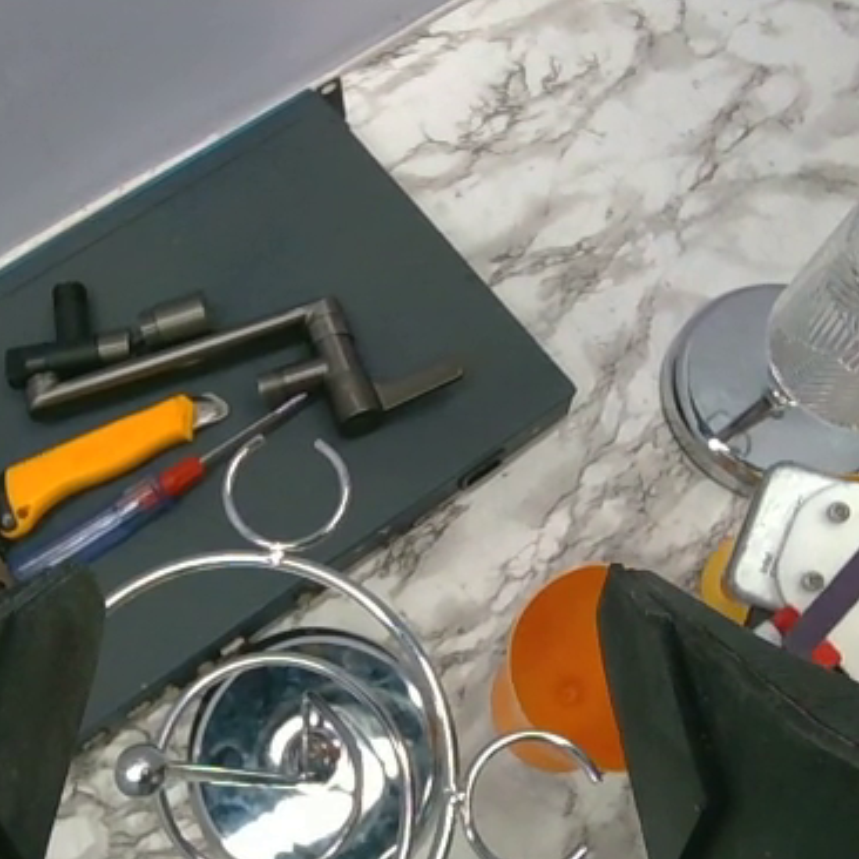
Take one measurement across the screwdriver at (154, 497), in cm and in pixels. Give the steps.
True size ≈ 18.1 cm
Opposite edges: (21, 578), (296, 412)
Size in the image = √((296 − 21)² + (578 − 412)²) = 321 px
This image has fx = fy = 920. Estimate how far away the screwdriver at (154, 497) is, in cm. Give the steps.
Distance = focal length × true size ÷ size in the image = 920 × 18.1 ÷ 321 = 51.9 cm
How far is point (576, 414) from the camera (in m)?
0.591
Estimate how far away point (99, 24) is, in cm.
56.0
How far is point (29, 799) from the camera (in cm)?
11.9
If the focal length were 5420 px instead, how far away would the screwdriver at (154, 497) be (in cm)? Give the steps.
Distance = focal length × true size ÷ size in the image = 5420 × 18.1 ÷ 321 = 305.6 cm
